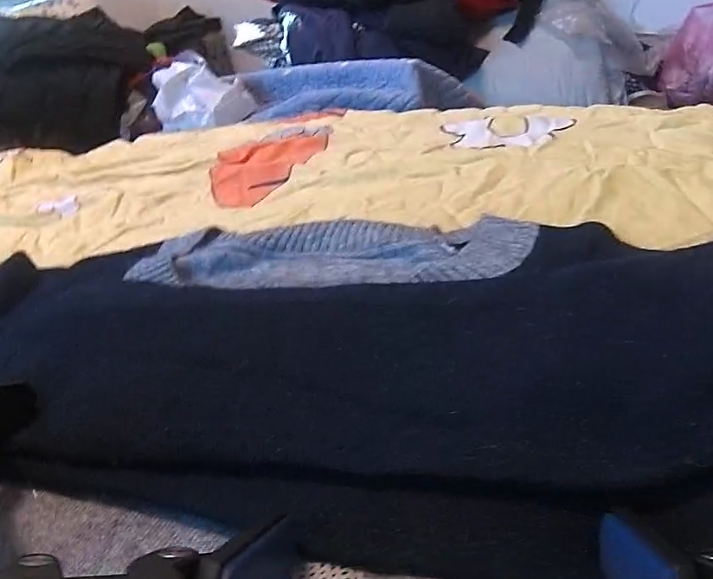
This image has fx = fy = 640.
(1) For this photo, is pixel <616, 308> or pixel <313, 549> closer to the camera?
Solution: Pixel <313, 549>
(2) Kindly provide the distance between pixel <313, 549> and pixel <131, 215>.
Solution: About 34.5 centimeters
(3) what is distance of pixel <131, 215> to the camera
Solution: About 44.0 centimeters
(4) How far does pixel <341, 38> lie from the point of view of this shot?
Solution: About 150.4 centimeters
